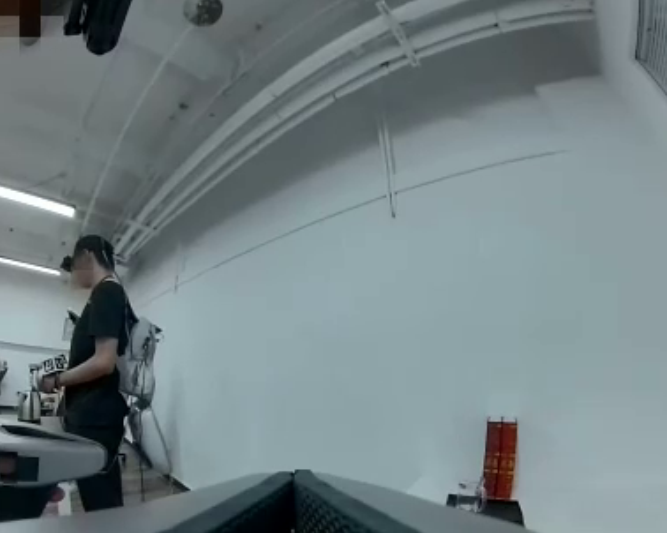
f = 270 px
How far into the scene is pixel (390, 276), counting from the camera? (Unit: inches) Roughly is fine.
Along the camera's viewing axis, pixel (390, 276) is 52 in out.

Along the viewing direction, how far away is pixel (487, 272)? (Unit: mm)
The range from the camera to pixel (487, 272) is 1096 mm.

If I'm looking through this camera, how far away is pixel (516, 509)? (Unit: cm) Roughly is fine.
Pixel (516, 509) appears at a camera distance of 49 cm.

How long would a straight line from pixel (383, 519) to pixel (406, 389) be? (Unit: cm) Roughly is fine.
Measured point to point, pixel (383, 519) and pixel (406, 389) are 115 cm apart.

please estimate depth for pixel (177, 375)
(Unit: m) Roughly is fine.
From where the picture was taken, pixel (177, 375) is about 2.00 m away.

